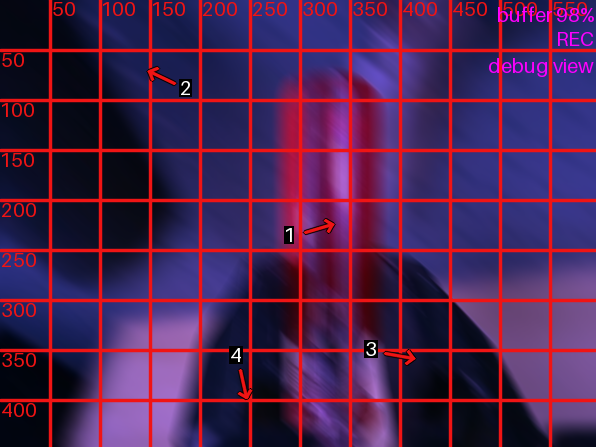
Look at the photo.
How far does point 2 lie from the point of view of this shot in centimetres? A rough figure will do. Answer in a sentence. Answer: In this image, the depth of point 2 is roughly 18 cm.
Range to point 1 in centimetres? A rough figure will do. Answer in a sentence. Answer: The distance between the lens and point 1 is 10 cm.
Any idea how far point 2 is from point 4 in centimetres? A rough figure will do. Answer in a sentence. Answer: Measured in 3D, the distance from point 2 to point 4 is 17 cm.
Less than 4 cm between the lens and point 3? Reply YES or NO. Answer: NO.
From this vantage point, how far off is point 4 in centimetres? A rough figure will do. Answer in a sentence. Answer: The scene depth at point 4 is 6 cm.
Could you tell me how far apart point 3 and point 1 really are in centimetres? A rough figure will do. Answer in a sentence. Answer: The vector from point 3 to point 1 has a length of 4 cm.
